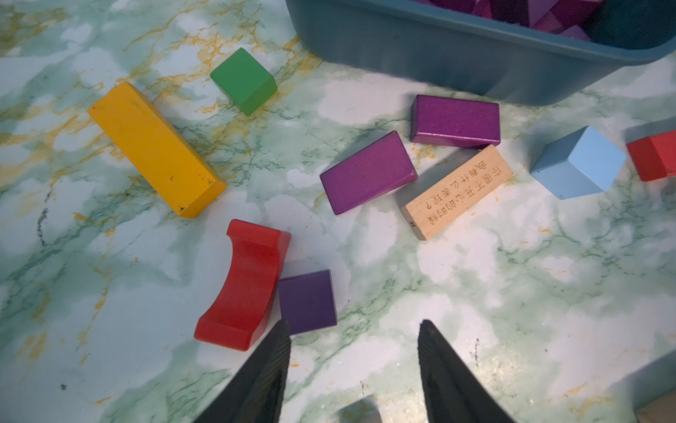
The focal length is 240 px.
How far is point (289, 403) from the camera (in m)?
0.139
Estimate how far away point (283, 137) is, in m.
0.169
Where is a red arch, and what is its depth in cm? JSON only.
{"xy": [242, 286], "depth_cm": 13.3}
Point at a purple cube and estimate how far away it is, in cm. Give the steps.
Location: (307, 301)
Edges: (280, 308), (333, 297)
Span in pixels = √((333 - 280)² + (308 - 297)²) = 54 px
True span ≈ 3.0 cm
Depth = focal length × true span / span in pixels = 240 × 3.0 / 54 = 13.3 cm
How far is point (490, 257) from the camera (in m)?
0.163
